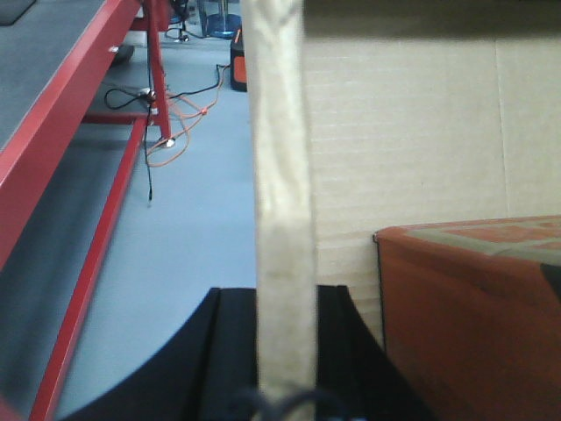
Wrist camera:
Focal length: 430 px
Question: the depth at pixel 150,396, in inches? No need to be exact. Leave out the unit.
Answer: 3

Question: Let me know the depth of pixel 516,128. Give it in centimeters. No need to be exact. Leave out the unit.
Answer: 27

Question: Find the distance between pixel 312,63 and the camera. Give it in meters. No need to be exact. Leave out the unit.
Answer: 0.26

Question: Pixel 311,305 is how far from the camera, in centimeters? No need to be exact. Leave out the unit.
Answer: 8

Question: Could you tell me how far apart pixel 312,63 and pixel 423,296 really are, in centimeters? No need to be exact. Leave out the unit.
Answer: 15

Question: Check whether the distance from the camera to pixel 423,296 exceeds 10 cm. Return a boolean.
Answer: True

